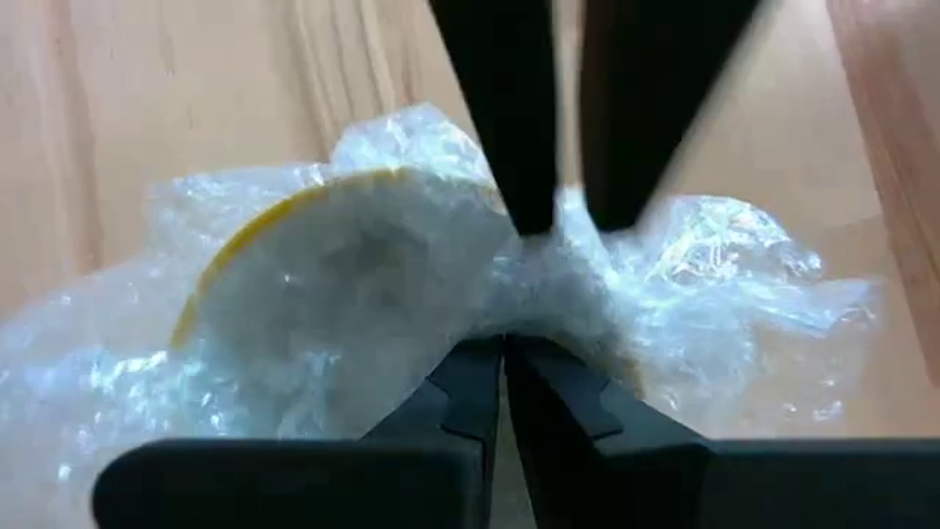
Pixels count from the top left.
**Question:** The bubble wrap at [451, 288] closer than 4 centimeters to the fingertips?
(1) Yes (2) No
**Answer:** 1

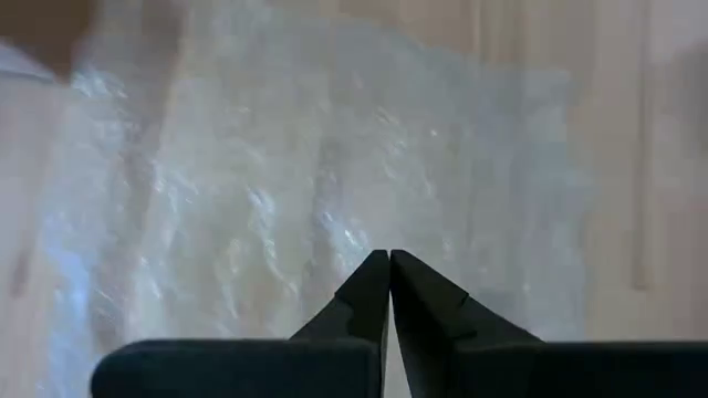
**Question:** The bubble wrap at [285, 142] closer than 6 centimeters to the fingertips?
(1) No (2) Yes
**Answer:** 1

